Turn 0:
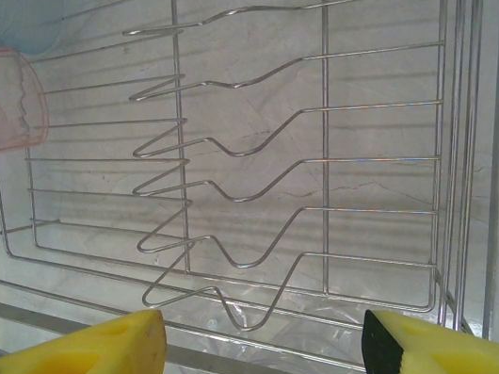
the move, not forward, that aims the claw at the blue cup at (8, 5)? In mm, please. left by 196 mm, then up by 75 mm
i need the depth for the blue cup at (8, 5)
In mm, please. approximately 284 mm
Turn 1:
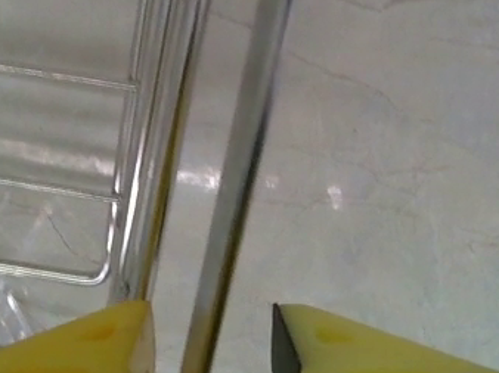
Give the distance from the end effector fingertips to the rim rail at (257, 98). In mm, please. approximately 84 mm
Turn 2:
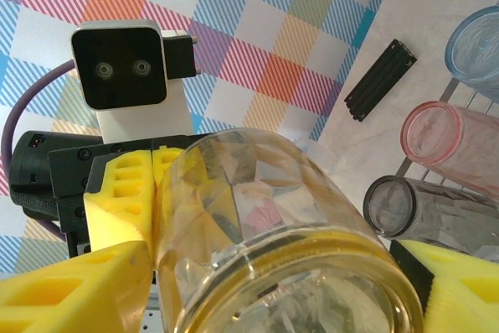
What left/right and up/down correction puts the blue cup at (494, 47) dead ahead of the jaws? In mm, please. right by 184 mm, then up by 17 mm
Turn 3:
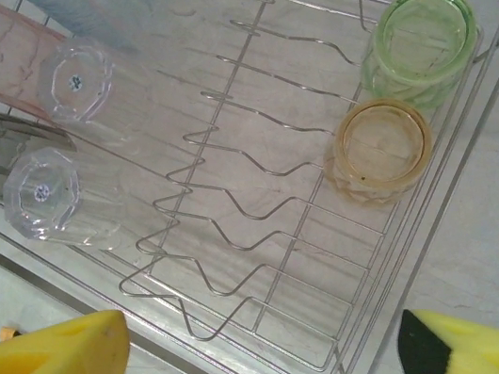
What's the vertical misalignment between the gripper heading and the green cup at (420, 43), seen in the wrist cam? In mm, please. up by 54 mm
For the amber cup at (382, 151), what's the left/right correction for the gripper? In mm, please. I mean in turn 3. right by 71 mm
